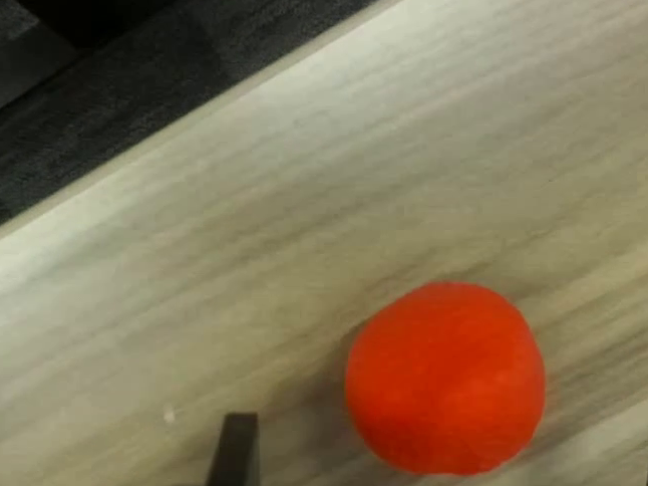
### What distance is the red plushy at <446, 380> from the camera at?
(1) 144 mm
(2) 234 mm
1

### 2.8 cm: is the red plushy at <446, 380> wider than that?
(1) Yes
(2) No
1

